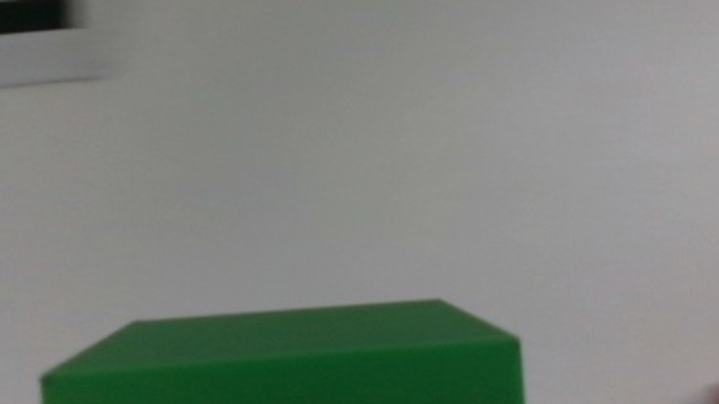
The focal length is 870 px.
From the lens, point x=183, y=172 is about 10.1 in away.
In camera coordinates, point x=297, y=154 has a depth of 10.2 in.
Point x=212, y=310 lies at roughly 10.1 in from the camera.
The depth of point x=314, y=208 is 10.2 in.
